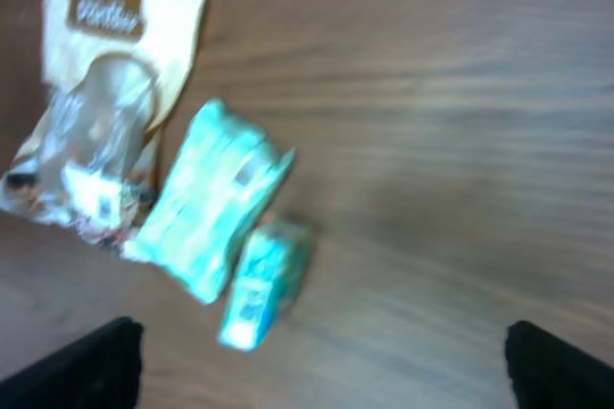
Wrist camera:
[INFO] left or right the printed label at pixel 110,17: left
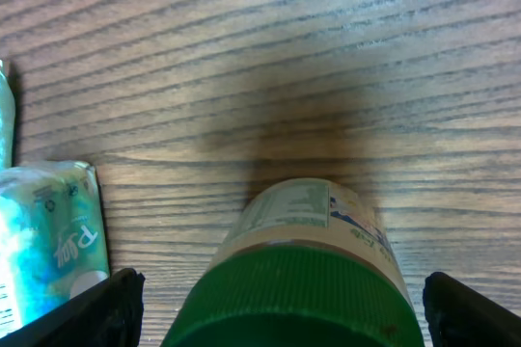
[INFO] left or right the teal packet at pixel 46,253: left
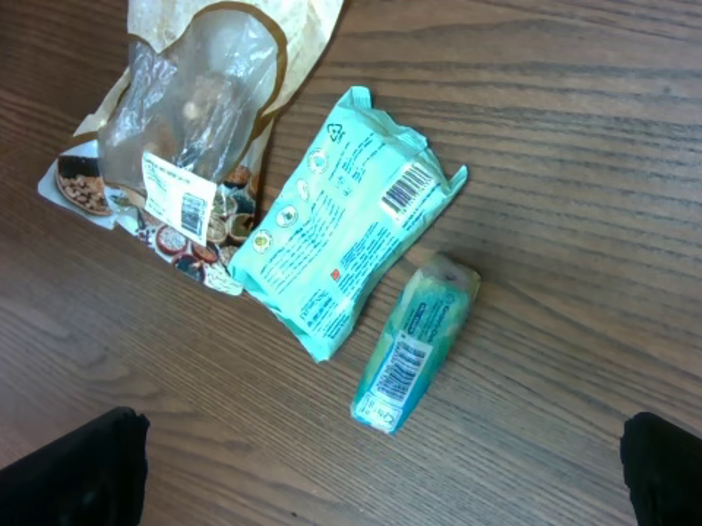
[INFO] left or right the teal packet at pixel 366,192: left
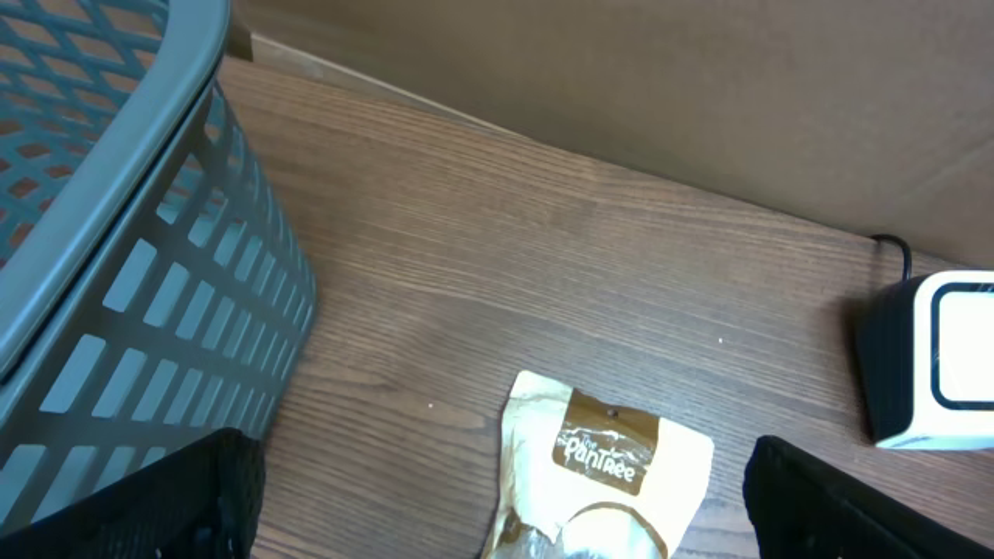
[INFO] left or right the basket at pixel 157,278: left
